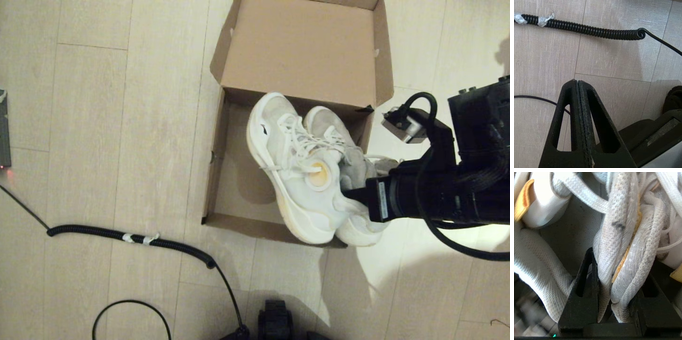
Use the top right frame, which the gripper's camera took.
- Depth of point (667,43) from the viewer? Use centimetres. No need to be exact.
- Roughly 44 centimetres.
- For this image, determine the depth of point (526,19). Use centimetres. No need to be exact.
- Around 37 centimetres.
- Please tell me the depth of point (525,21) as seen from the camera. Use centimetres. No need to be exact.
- It's roughly 37 centimetres from the lens.
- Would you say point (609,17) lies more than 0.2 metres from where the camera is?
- yes
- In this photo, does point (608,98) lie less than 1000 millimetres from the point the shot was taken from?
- yes
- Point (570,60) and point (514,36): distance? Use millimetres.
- Close to 116 millimetres.
